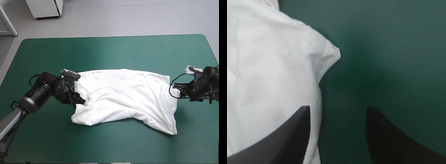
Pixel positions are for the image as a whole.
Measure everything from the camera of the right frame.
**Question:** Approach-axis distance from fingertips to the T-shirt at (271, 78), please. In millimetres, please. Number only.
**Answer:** 59

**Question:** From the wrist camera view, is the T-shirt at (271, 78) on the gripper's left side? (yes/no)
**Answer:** yes

